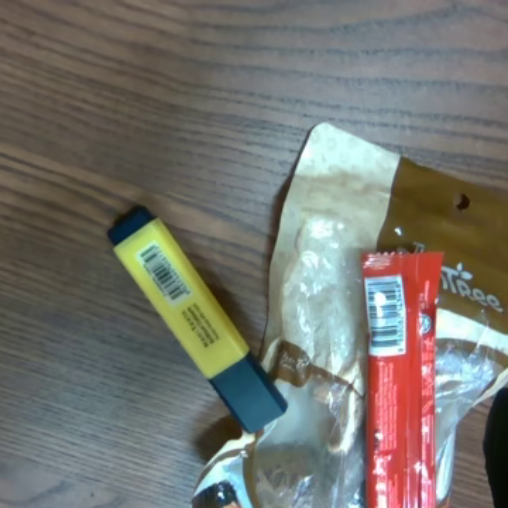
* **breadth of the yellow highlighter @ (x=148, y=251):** 1 inch
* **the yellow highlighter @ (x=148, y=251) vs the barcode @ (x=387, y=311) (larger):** the yellow highlighter
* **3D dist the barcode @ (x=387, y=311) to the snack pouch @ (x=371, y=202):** 2 inches
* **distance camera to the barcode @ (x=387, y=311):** 7 inches
